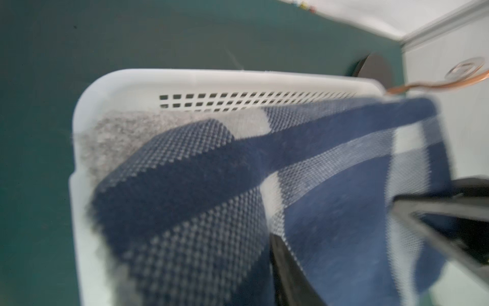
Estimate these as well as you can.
[request] The blue-and-white checked scarf at column 343, row 185 on the left side of the tool? Reply YES or NO.
[reply] NO
[request] How far ahead of the fingertips is the blue-and-white checked scarf at column 343, row 185, measured along the gripper's pointing direction?
[reply] approximately 4.2 cm
